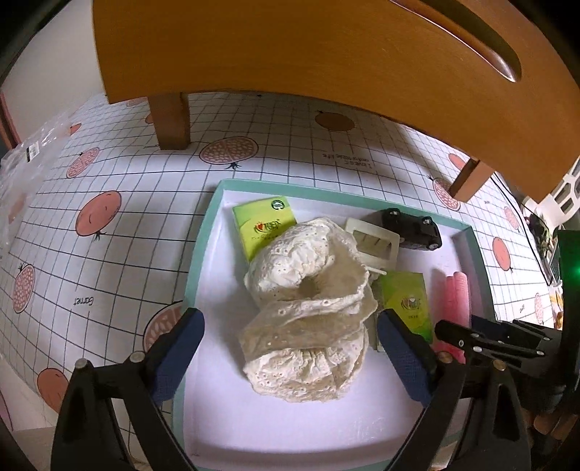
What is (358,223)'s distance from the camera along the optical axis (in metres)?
0.176

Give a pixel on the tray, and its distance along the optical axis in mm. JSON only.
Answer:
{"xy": [203, 239], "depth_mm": 160}

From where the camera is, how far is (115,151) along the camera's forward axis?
9.07 inches

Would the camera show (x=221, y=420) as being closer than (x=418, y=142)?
Yes

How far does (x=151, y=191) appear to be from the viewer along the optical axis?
8.07 inches

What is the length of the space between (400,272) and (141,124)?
0.422 metres

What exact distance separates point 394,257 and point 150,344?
212 mm

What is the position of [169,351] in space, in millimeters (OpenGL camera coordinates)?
(-46, -40, -70)

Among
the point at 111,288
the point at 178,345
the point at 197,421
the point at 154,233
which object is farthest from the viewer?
the point at 154,233

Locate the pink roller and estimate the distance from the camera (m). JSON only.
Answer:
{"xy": [455, 297], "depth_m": 0.165}

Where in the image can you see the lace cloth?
[307, 311]

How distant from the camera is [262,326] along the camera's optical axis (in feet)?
0.392

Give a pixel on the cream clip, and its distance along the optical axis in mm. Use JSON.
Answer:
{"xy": [373, 239], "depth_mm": 175}

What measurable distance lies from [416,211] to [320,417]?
210mm

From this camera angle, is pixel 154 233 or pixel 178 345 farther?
pixel 154 233

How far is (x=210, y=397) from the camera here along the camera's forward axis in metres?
0.126

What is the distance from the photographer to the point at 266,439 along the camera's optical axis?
0.381 ft

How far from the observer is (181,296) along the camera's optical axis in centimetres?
16.1

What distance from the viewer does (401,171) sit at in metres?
0.280

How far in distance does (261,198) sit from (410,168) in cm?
24.1

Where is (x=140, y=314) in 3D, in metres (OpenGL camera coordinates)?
(-0.122, -0.054, -0.147)

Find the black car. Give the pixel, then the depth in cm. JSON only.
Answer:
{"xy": [413, 228], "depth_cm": 19.4}
